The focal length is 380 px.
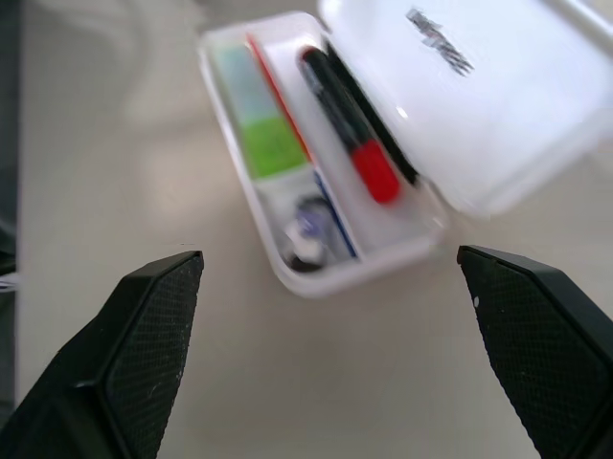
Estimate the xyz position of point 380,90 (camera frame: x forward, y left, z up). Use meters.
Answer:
(0.227, -0.048, 0.084)

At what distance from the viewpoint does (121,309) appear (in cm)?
6.5

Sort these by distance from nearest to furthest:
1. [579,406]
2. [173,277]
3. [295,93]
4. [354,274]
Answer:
[579,406] → [173,277] → [354,274] → [295,93]

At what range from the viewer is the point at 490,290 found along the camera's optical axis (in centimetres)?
8.7

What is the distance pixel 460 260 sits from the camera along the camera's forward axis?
0.103 meters

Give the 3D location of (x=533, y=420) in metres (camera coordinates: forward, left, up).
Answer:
(0.070, -0.044, -0.036)

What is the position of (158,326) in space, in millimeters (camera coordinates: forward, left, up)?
(72, 27, -19)

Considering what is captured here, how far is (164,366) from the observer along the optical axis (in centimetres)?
7.3

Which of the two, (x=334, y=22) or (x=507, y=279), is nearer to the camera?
(x=507, y=279)

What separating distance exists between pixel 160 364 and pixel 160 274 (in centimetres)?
1.7

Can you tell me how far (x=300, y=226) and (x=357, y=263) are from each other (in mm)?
36

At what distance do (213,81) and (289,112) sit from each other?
0.055 metres

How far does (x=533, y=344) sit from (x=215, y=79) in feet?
0.812

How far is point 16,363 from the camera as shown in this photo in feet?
0.574

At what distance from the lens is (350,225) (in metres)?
0.205

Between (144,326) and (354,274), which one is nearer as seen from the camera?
(144,326)

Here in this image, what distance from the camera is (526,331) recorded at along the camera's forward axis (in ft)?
0.239

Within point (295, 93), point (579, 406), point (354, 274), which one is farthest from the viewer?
point (295, 93)

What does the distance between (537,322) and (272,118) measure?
196 mm

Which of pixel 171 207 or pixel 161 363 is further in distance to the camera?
pixel 171 207

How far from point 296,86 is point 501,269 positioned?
0.218 metres

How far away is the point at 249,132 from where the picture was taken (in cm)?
22.9

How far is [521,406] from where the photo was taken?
0.243 ft
